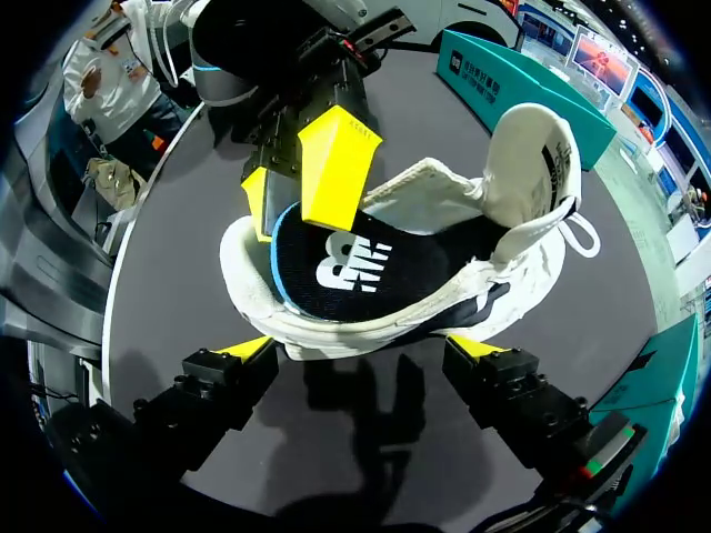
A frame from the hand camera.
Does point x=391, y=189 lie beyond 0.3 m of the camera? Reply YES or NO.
NO

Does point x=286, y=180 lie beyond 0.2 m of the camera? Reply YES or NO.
NO

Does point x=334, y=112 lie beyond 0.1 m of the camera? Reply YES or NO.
NO

